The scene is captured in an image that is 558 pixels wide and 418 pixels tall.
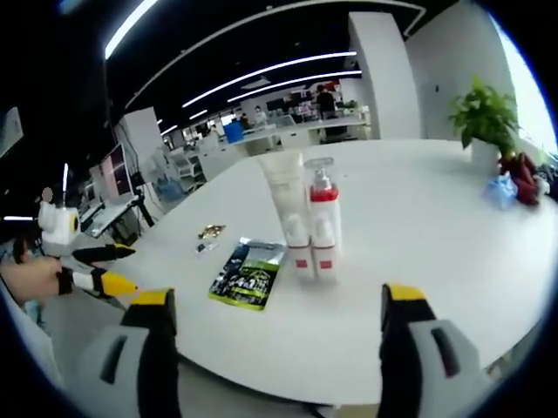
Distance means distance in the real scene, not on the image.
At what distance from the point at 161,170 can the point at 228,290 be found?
4271 millimetres

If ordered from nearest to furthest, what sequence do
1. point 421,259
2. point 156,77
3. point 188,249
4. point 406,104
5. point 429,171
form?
point 421,259
point 188,249
point 429,171
point 406,104
point 156,77

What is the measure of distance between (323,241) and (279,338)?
137mm

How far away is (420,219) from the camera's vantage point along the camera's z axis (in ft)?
0.973

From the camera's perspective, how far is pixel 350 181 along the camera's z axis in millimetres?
534

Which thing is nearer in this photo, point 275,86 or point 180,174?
point 180,174

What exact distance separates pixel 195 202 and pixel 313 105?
448.9 centimetres

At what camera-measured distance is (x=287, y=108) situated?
15.133 ft

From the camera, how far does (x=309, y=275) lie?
239 millimetres

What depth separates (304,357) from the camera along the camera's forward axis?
15.8 cm

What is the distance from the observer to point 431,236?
249 mm

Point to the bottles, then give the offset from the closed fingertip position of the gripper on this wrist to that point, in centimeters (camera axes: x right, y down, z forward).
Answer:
[313,228], offset (3.1, -3.1, 8.4)

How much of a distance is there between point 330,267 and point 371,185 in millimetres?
355

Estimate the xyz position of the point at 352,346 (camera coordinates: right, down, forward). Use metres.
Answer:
(0.088, 0.161, 0.153)

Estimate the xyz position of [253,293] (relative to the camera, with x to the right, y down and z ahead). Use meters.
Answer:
(-0.038, 0.135, 0.263)

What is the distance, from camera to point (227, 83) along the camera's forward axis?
4067mm

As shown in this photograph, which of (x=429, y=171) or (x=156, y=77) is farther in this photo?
(x=156, y=77)

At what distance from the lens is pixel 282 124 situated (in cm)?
349.9
